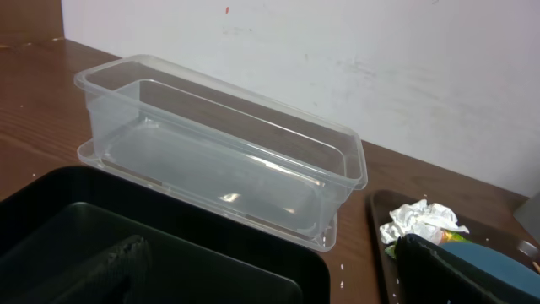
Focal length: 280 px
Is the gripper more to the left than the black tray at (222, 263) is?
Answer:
no
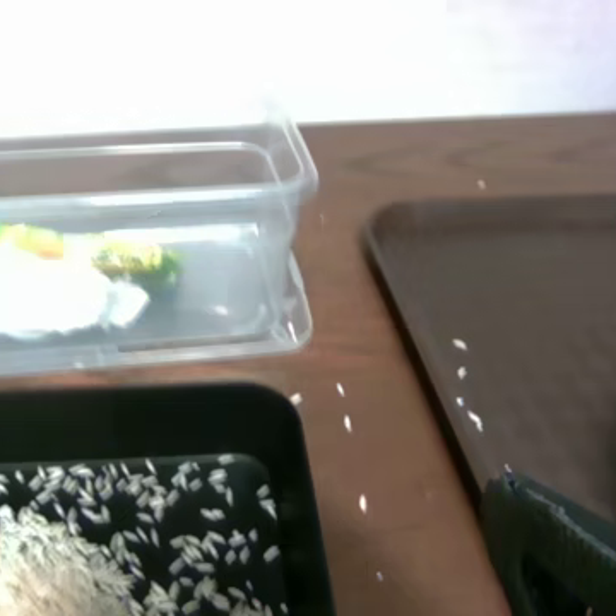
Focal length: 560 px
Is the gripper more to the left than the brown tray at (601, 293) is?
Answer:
yes
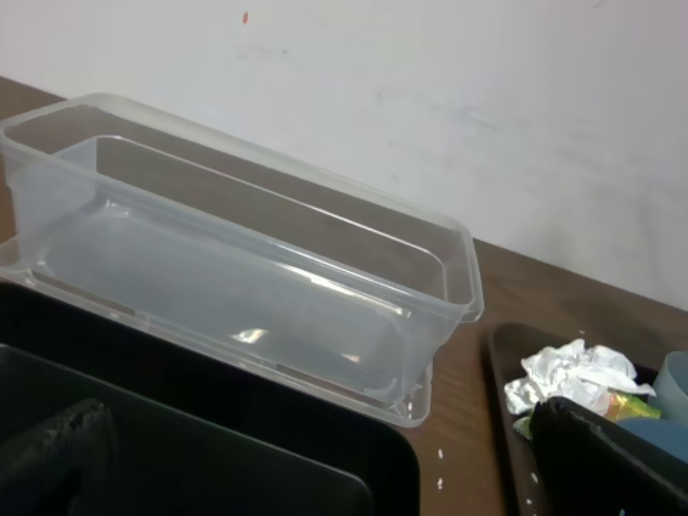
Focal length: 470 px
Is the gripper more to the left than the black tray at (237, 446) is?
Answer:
no
